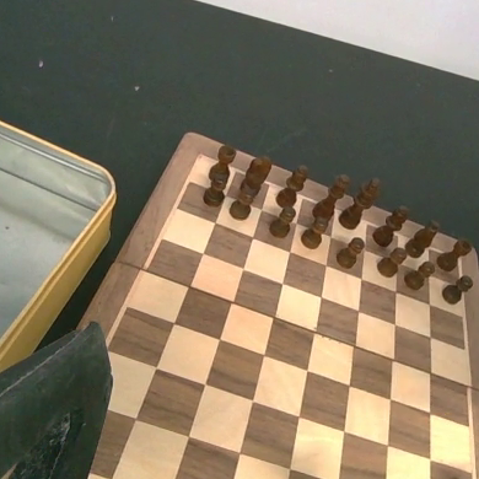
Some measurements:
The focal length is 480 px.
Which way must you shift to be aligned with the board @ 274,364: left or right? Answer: left
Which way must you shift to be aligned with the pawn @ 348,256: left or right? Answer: right
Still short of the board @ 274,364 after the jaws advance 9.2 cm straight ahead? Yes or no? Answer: yes
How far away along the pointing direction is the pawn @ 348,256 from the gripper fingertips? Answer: Roughly 24.7 cm.
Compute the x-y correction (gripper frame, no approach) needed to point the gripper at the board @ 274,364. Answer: 1.8 cm left; 16.2 cm down.
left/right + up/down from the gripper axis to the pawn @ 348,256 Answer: 3.5 cm right; 13.6 cm down.
